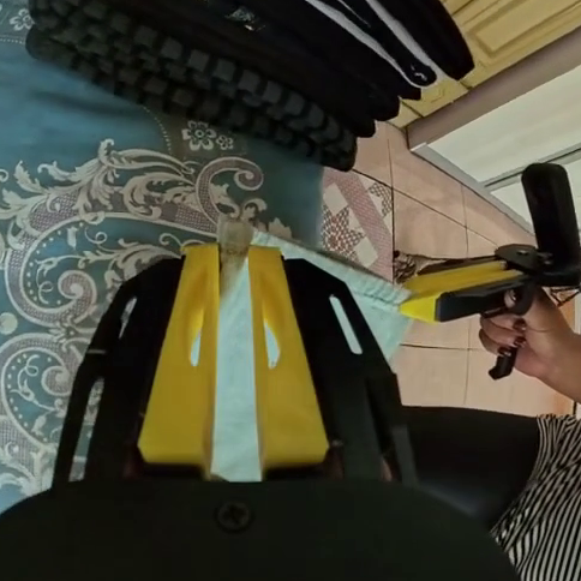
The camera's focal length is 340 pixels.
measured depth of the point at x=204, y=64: 36.6 cm
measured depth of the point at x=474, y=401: 232.1 cm
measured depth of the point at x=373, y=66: 42.0 cm
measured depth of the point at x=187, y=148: 44.6 cm
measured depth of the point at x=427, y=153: 214.1 cm
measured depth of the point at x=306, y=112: 45.6 cm
